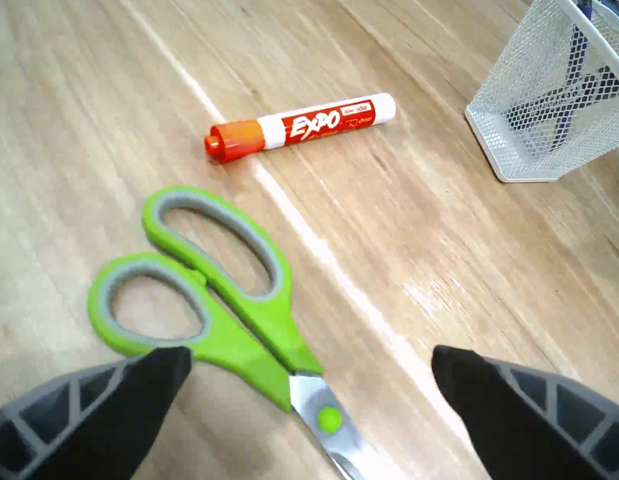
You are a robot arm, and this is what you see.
For this image, determine the depth of the scissors near <247, 326>. Report lengths in centimeters. Just the number.
15.2
Which of the two, the surface at <335, 60> or the surface at <287, 420>, is further from the camera?
surface at <335, 60>
Work out how far the surface at <179, 206> is from the camera's viewpoint. Report lengths in centimeters. Just the number.
17.0
